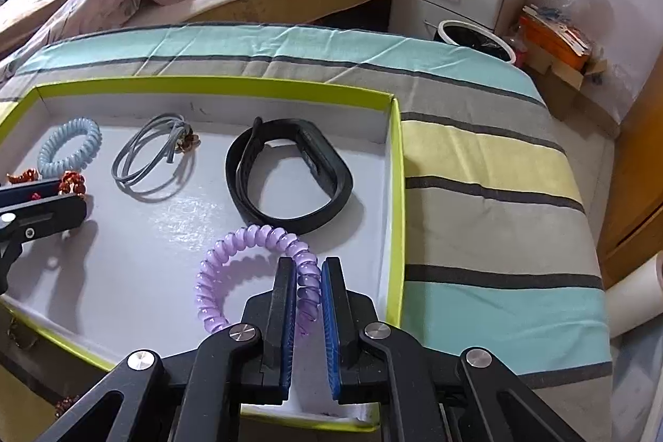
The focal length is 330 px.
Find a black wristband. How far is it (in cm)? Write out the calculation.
Position in the image: (327, 166)
Edge pixels: (239, 212), (327, 141)
Apparent span = √((327 − 239)² + (212 − 141)²) = 113 px
Actual span ≈ 5.4 cm
Depth = focal length × actual span / apparent span = 330 × 5.4 / 113 = 15.8 cm
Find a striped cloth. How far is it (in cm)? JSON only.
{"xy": [501, 265], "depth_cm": 13.6}
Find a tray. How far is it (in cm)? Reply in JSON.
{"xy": [108, 289], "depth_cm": 13.0}
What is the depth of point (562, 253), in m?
0.135
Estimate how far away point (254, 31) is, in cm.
26.6
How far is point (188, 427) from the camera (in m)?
0.046
